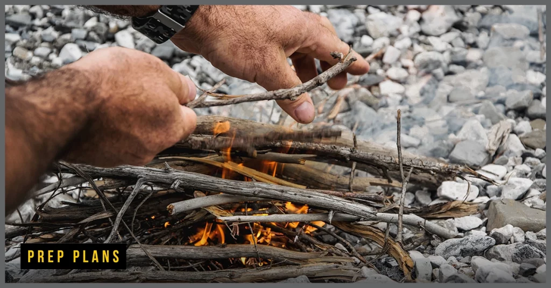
closer to camera: the gray stone at (464, 246) or the white rock at (457, 191)?
1) the white rock
2) the gray stone
2
Say the depth of the wristwatch.
1) 91.6 cm
2) 20.9 cm
3) 43.7 cm
1
Tell me the distance from the viewpoint to the thin stick at (344, 218).
1) 128.8 cm
2) 90.6 cm
3) 63.7 cm
2
